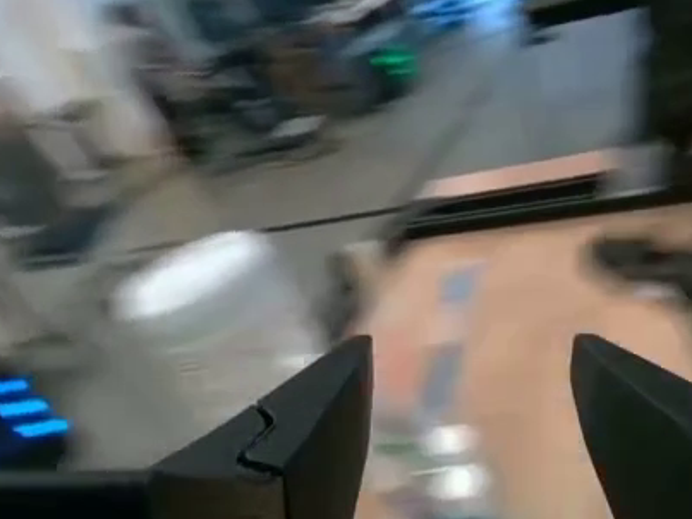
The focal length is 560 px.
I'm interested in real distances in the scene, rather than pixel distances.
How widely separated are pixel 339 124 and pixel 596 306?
4652mm

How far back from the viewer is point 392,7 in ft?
15.321

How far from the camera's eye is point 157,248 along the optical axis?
409.5 centimetres

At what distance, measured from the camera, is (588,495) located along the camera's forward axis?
0.361 m

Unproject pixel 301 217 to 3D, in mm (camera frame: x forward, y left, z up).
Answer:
(3550, 265, 264)

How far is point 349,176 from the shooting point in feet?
12.634

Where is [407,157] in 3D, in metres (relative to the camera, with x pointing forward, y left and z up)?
(3.660, -0.418, 0.676)

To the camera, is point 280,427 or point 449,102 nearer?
point 280,427

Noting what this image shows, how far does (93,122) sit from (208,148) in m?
0.922

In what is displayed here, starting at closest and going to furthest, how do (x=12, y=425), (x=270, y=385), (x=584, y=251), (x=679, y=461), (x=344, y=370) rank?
(x=679, y=461), (x=344, y=370), (x=270, y=385), (x=584, y=251), (x=12, y=425)

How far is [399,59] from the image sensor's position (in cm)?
478.4

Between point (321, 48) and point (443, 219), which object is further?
point (321, 48)

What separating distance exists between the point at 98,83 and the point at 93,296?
1.988 metres

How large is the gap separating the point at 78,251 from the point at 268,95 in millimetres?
2194

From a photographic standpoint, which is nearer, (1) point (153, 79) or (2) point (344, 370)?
(2) point (344, 370)

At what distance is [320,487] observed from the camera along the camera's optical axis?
7.3 centimetres

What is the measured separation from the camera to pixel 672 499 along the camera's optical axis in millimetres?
67

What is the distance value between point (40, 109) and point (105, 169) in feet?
2.056

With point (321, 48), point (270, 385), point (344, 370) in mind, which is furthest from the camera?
point (321, 48)

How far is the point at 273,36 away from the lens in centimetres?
478.7

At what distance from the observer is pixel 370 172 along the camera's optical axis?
3.716 metres

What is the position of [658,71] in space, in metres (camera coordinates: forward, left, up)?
(0.514, -0.310, 0.188)

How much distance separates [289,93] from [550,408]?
15.789 feet
